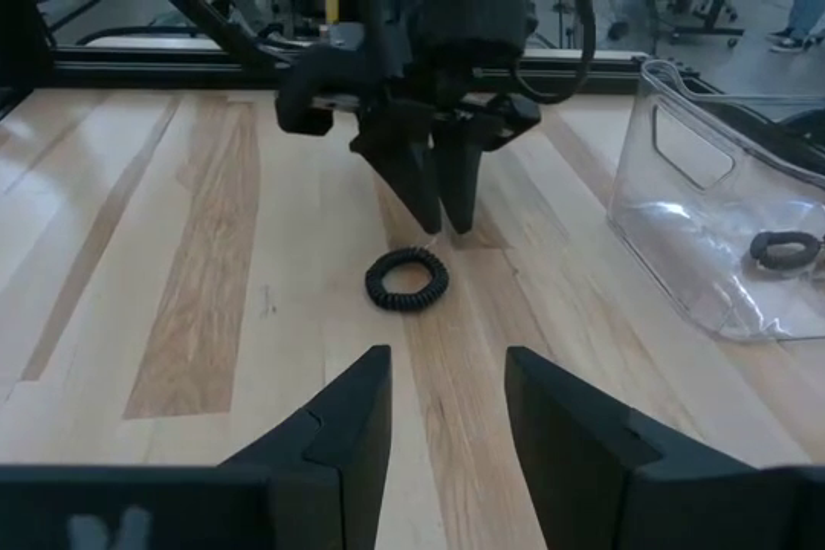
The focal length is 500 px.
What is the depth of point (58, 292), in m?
0.27
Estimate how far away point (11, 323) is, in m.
0.25
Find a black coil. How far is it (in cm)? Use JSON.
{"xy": [391, 300], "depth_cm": 27.9}
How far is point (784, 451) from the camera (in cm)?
22.7
